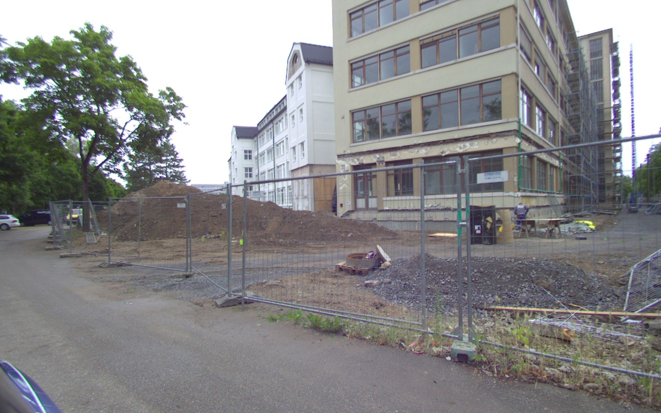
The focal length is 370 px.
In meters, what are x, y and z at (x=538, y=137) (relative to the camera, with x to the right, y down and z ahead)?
(15.24, -4.90, 27.28)

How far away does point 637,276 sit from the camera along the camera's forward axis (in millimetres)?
6712

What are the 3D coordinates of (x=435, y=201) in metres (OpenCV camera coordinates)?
(7.01, -0.35, 24.63)

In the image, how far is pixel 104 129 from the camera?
1837 centimetres

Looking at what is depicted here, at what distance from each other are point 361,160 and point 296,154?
17.4m

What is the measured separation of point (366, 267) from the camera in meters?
7.86

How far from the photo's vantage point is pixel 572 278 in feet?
19.3

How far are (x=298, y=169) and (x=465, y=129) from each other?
23.9m

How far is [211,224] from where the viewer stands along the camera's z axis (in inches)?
786

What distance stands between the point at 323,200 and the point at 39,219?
36013mm

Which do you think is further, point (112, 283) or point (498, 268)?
point (112, 283)

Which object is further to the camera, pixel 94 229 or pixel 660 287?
pixel 94 229

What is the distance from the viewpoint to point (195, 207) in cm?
2113

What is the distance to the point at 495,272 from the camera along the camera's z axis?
248 inches

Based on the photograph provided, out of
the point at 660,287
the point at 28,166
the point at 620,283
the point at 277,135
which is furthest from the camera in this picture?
the point at 277,135

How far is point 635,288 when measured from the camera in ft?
20.0

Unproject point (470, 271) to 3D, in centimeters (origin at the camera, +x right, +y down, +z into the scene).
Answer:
(241, 109, 640)

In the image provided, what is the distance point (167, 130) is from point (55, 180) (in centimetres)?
5253

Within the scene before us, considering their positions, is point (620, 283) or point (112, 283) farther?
point (112, 283)

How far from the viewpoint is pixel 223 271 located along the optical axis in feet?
32.8

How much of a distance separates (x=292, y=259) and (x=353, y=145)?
18.1 metres

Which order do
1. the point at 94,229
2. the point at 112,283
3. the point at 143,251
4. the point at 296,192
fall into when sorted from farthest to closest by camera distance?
the point at 296,192, the point at 94,229, the point at 143,251, the point at 112,283

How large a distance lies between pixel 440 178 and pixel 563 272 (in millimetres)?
19140
